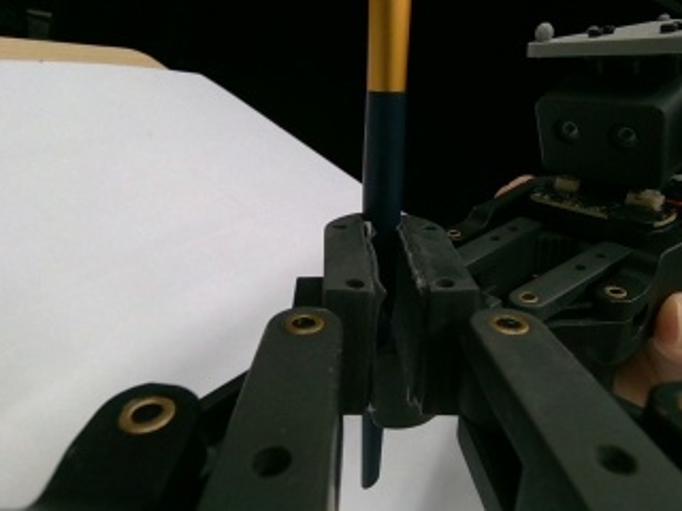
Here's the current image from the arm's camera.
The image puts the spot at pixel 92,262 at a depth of 252 millimetres.
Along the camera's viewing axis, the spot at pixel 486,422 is 75 millimetres out.
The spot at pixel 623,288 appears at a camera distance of 126 millimetres.
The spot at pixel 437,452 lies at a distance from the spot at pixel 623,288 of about 165 millimetres.
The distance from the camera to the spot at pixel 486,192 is 987 millimetres.
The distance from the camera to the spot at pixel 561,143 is 153 millimetres.
